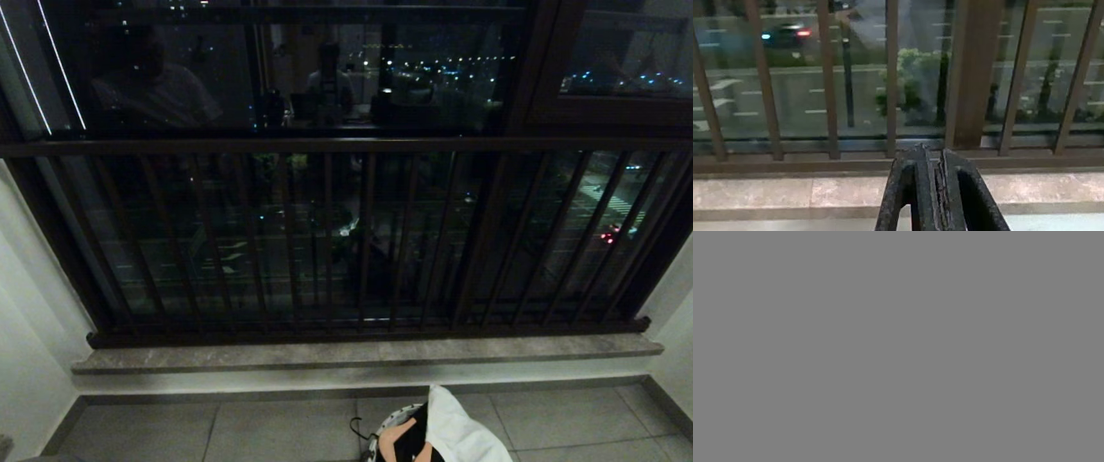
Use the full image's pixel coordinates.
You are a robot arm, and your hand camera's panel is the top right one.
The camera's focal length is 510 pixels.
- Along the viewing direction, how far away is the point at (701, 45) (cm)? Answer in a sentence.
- From the viewpoint of this photo, the point at (701, 45) is 100.3 cm away.
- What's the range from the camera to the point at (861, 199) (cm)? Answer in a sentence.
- Looking through the camera, the point at (861, 199) is about 112.2 cm away.
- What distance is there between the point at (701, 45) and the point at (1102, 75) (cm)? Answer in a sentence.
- The estimated distance from the point at (1102, 75) to the point at (701, 45) is 79.9 cm.
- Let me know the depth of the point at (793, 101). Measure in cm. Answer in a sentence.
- The point at (793, 101) lies at roughly 109.9 cm from the camera.
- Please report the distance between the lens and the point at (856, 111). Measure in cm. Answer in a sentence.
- The depth of the point at (856, 111) is 112.3 cm.
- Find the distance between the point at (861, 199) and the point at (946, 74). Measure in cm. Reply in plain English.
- Straight-line distance, the point at (861, 199) to the point at (946, 74): 32.5 cm.
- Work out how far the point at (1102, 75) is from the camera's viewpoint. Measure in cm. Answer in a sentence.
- The estimated depth of the point at (1102, 75) from the camera is 107.9 cm.
